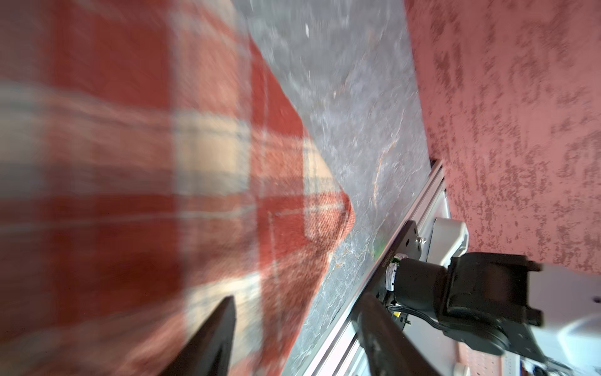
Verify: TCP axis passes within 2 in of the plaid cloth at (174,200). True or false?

False.

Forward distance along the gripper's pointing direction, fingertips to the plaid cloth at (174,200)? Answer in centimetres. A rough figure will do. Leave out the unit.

4

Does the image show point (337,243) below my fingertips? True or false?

False.

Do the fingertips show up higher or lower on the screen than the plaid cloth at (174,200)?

Lower.

